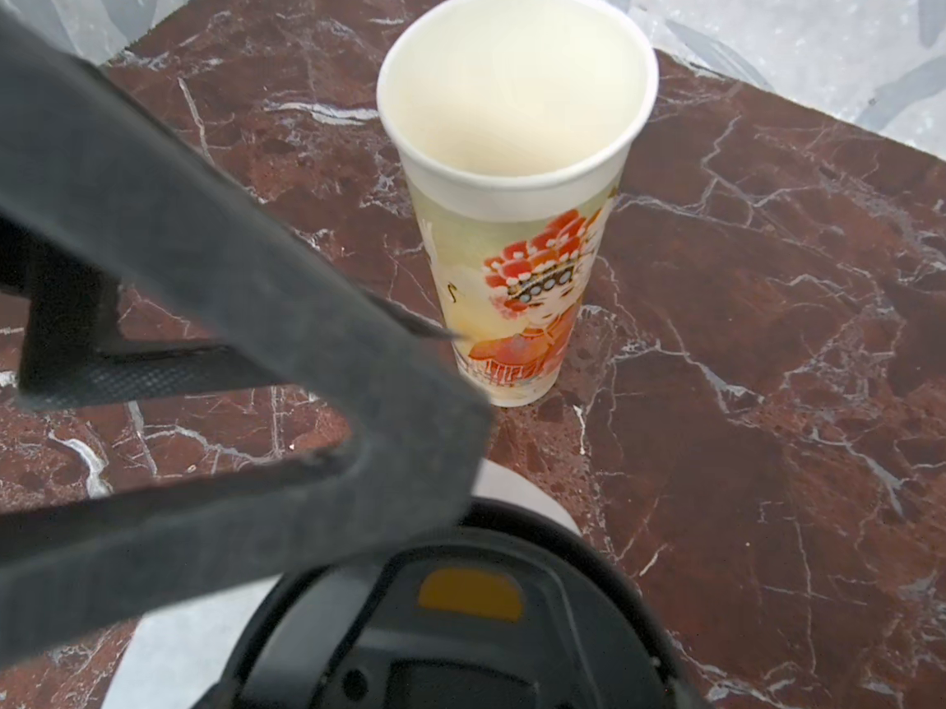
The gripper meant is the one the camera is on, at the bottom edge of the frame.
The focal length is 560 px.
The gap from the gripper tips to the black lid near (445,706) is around 1.0 centimetres.
